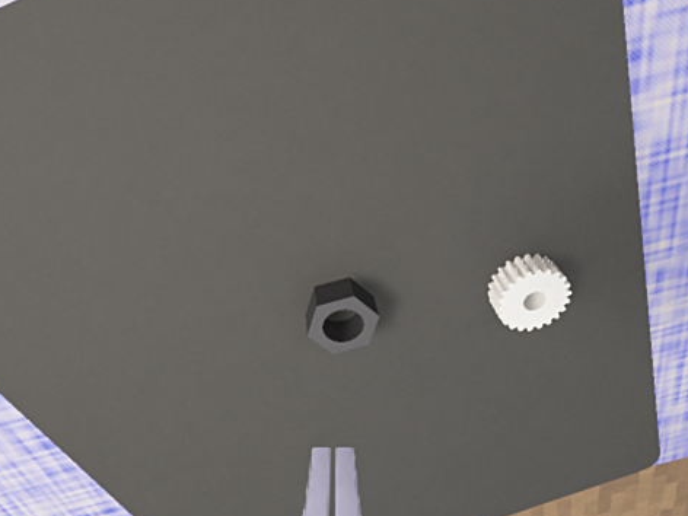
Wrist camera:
the surface at (104,306) vs the surface at (168,413) farther	the surface at (168,413)
sensor-to-nut at (347,328) distance	29 centimetres
depth reading for the surface at (389,494)	38 centimetres
the gear at (524,283) depth (from camera)	27 centimetres
the surface at (292,267) distance to camera	27 centimetres
